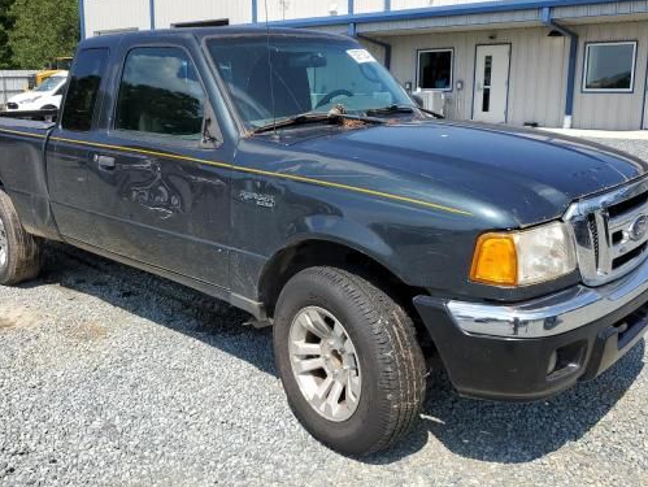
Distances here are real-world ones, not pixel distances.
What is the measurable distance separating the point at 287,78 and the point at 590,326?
7.05ft

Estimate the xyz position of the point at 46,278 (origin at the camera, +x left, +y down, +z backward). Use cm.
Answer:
(239, 30, -592)

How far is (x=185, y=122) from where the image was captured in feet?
12.7

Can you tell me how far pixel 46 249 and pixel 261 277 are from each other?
330cm

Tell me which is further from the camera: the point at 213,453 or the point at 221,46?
the point at 221,46

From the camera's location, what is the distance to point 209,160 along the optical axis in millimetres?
3633

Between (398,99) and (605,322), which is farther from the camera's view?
(398,99)

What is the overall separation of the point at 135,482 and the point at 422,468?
1274 millimetres

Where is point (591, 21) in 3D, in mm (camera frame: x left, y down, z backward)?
(-6821, -5668, -17740)

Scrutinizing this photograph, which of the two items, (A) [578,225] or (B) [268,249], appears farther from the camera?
(B) [268,249]

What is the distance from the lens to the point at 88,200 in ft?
14.8

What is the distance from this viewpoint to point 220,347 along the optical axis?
4463 mm

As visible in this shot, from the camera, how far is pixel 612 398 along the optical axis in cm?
379

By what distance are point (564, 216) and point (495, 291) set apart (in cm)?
43

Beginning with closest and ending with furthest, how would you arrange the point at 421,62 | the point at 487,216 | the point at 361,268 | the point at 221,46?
the point at 487,216 → the point at 361,268 → the point at 221,46 → the point at 421,62

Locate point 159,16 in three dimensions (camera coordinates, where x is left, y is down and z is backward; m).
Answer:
(7.27, -10.02, -30.17)

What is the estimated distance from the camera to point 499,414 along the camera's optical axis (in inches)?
145

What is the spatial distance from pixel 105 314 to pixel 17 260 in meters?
0.98

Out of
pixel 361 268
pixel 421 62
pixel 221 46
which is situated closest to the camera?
pixel 361 268

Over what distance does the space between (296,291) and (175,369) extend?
1.26 m

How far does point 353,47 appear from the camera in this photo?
183 inches

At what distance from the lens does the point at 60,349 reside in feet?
14.5

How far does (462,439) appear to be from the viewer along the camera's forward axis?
11.3 feet
